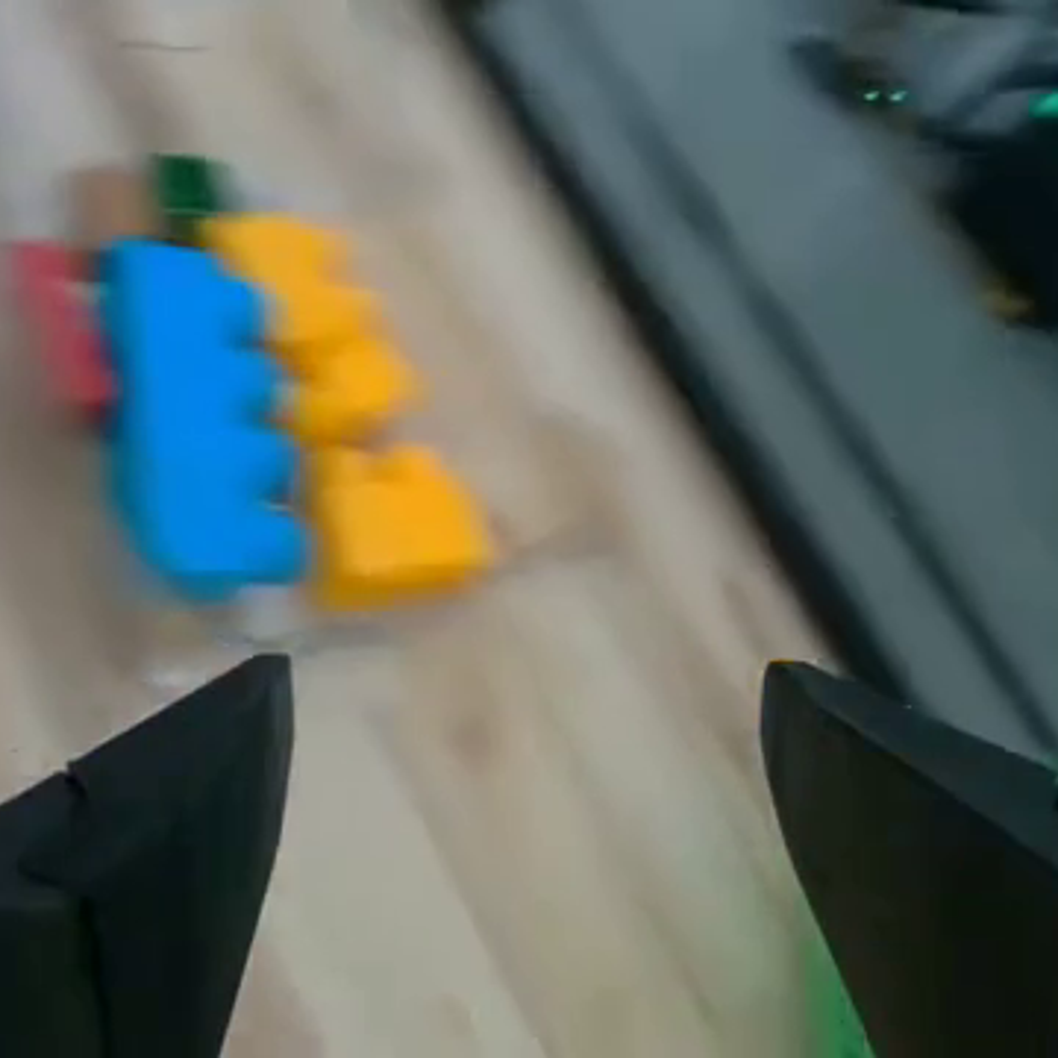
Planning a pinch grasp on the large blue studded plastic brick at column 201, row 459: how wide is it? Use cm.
5.6
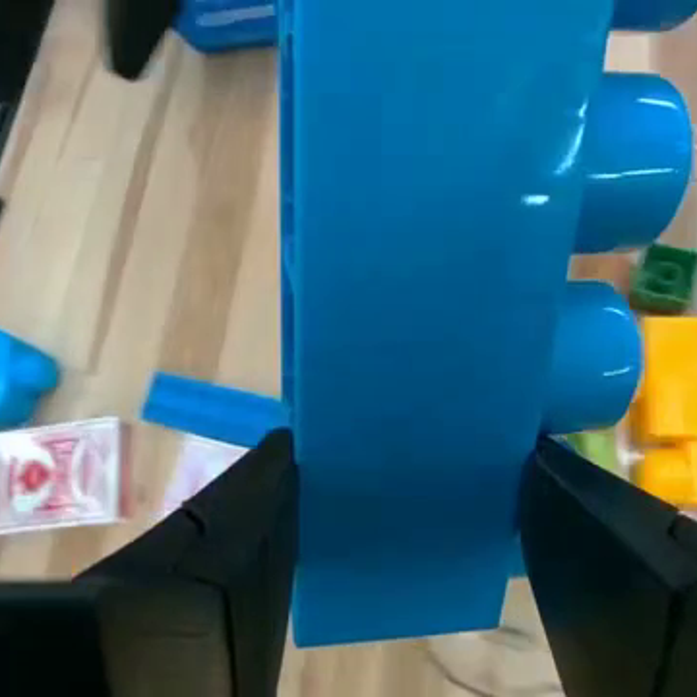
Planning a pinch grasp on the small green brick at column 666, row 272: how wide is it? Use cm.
3.3
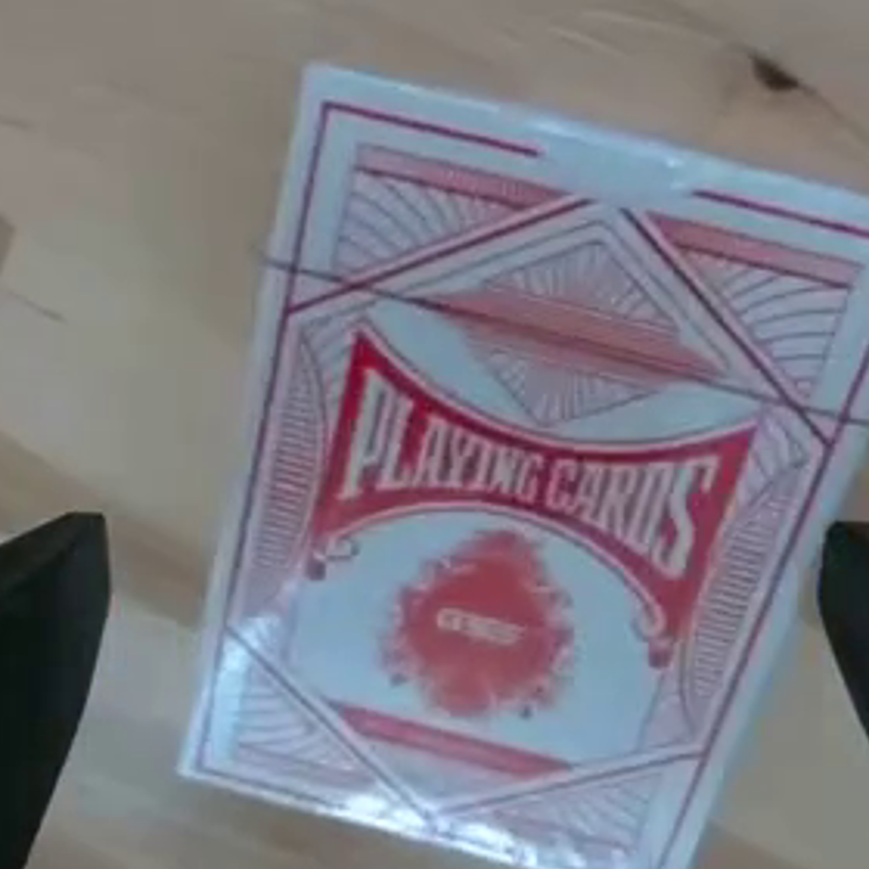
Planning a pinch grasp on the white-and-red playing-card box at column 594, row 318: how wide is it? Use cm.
6.3
